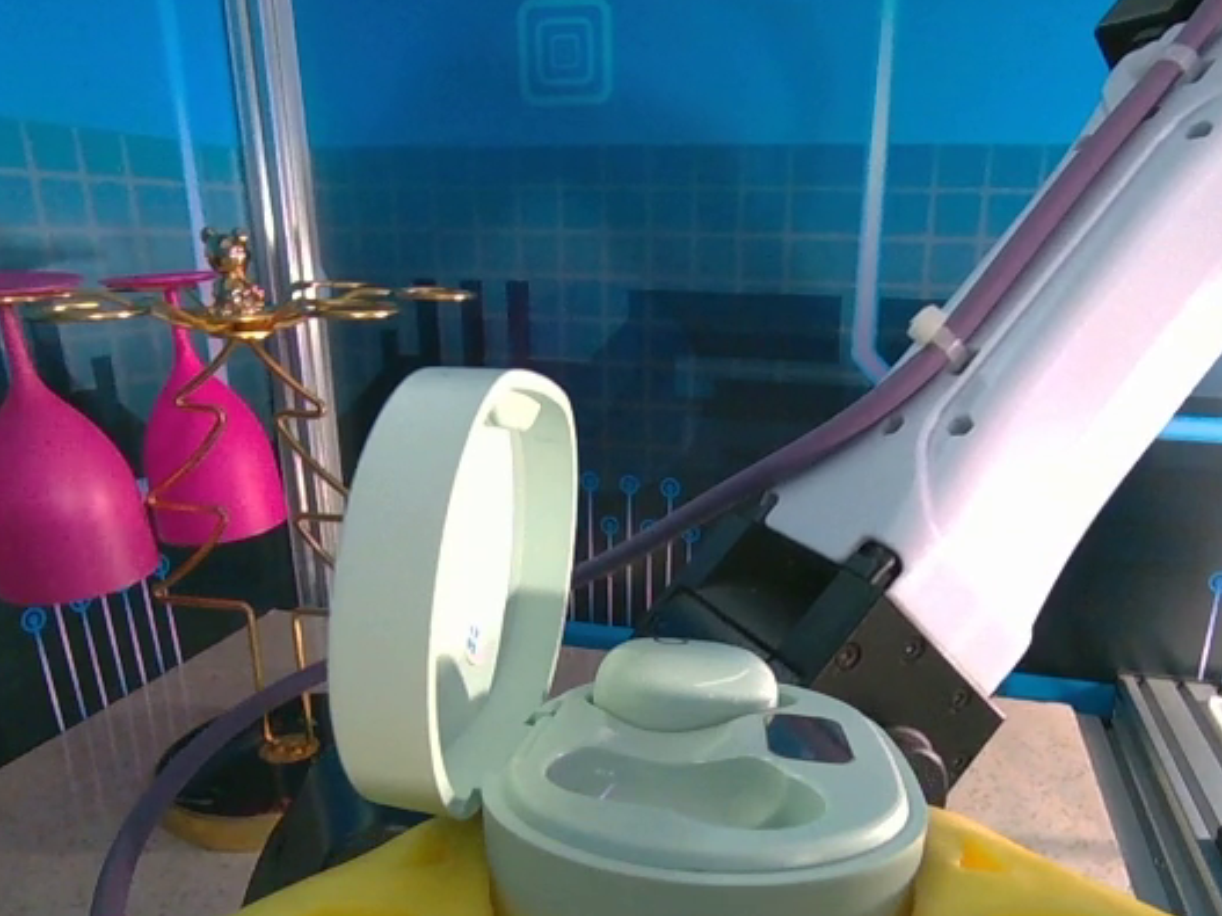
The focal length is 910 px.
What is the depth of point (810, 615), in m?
0.192
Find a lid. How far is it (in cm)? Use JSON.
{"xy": [441, 578], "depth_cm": 6.4}
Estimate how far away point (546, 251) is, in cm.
74.8
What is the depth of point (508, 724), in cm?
9.6
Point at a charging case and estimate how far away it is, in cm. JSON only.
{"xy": [703, 826], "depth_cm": 6.7}
